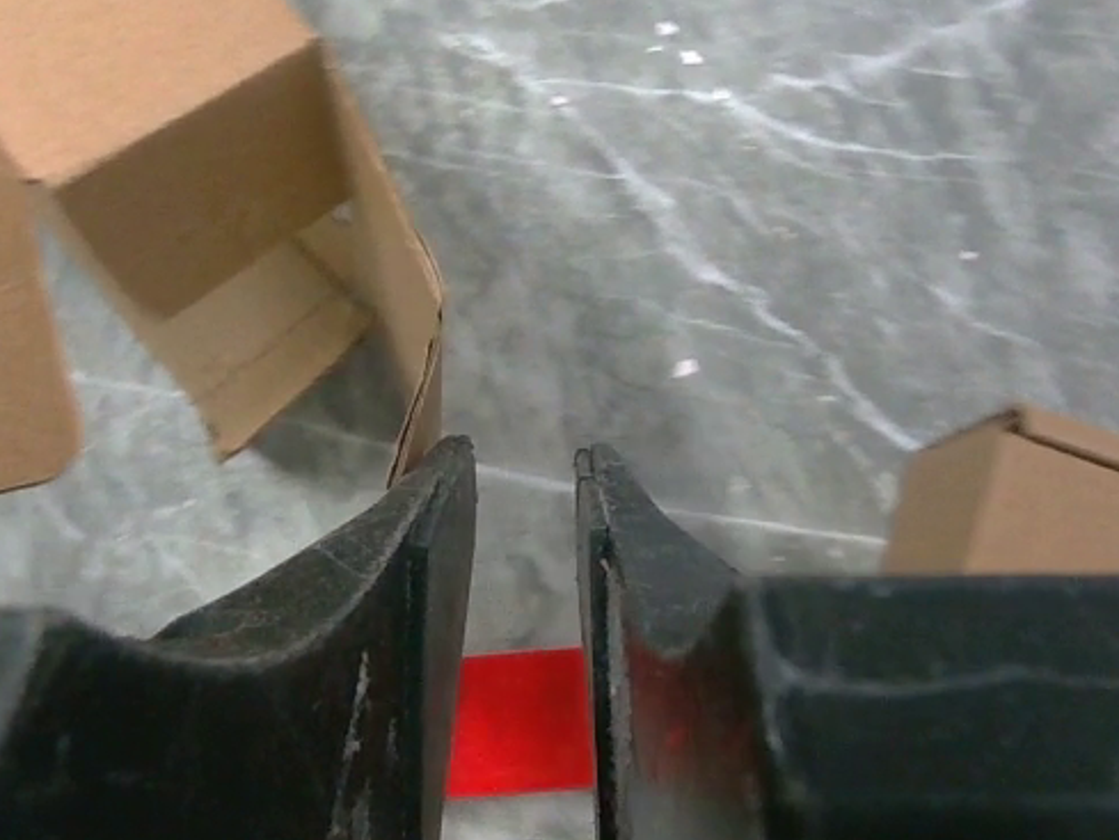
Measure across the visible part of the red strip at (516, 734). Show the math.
Real size ≈ 3.0 cm
Edge pixels: (510, 652), (521, 794)
Size in pixels = √((521 - 510)² + (794 - 652)²) = 142 px
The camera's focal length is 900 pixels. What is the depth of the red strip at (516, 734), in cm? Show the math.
Depth = focal length · real size / size in pixels = 900 · 3.0 / 142 = 19.0 cm
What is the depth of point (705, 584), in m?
0.086
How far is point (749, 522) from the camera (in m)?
0.209
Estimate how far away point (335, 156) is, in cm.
16.9
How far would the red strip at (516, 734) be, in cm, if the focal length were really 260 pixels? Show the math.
Depth = focal length · real size / size in pixels = 260 · 3.0 / 142 = 5.5 cm
